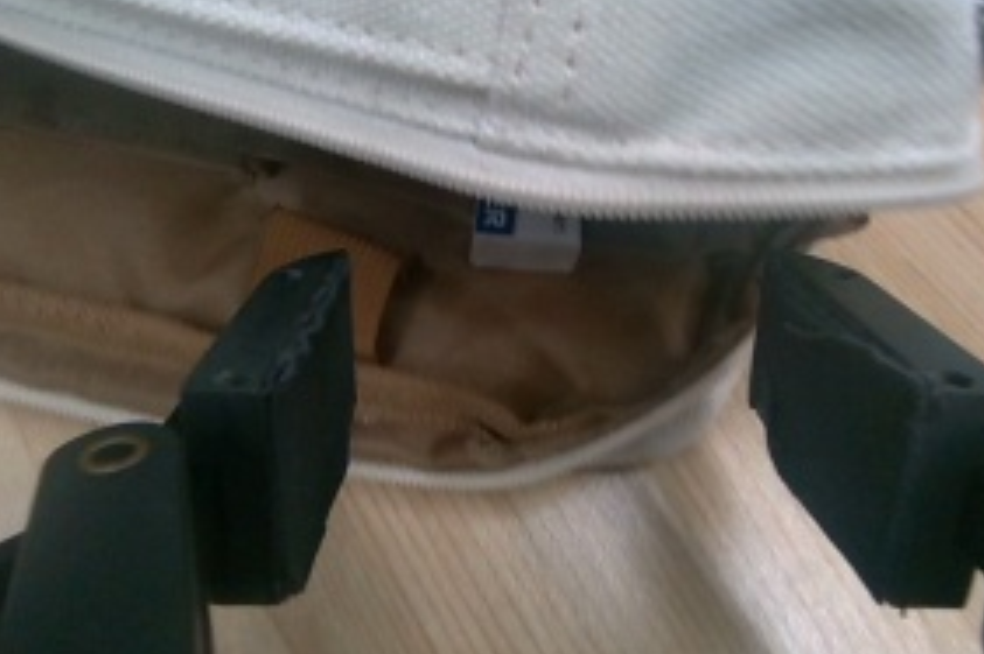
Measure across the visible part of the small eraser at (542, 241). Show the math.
Actual size ~ 1.9 cm
Edge pixels: (473, 233), (580, 246)
Size in pixels = sqrt((580 - 473)**2 + (246 - 233)**2) = 108 px
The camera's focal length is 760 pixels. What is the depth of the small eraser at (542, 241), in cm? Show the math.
Depth = focal length * actual size / size in pixels = 760 * 1.9 / 108 = 13.4 cm
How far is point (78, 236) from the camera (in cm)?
14.3
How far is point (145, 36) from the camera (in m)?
0.079
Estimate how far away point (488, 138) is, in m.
0.069
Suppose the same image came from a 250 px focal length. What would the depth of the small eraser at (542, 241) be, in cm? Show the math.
Depth = focal length * actual size / size in pixels = 250 * 1.9 / 108 = 4.4 cm
